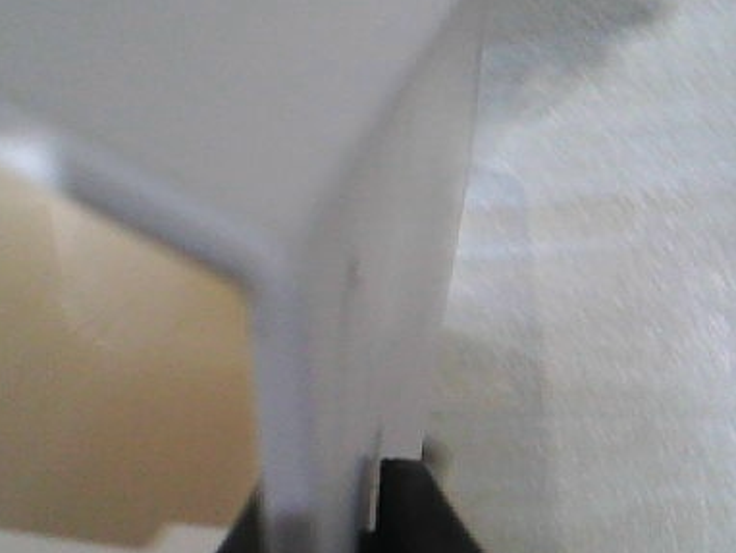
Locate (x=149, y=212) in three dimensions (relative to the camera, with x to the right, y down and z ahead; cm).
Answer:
(-1.5, -0.4, 6.4)

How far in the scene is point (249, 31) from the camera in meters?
0.10

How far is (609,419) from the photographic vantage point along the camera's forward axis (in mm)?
700

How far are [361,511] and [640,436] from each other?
0.64m

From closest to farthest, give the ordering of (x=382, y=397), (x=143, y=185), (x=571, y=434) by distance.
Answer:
(x=143, y=185) → (x=382, y=397) → (x=571, y=434)

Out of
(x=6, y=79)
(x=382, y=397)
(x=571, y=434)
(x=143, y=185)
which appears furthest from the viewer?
(x=571, y=434)

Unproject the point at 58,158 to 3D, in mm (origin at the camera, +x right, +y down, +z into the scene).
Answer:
(-31, -12, 96)

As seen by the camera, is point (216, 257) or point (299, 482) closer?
point (216, 257)

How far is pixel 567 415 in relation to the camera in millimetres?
707

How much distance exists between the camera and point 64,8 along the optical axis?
0.295 ft

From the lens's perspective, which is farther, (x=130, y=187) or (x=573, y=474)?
(x=573, y=474)

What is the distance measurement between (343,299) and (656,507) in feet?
2.30

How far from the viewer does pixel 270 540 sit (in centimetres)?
9.7

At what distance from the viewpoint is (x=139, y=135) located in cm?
7.4

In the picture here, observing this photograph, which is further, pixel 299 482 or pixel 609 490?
pixel 609 490

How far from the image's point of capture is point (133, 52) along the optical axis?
0.287ft

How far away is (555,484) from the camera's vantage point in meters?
0.71

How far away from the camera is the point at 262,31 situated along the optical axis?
10.0cm

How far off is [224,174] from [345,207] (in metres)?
0.01

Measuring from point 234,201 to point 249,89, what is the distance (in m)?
0.02

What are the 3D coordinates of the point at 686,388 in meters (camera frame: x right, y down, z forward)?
(0.219, 0.077, 0.664)

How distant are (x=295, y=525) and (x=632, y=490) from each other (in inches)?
26.37
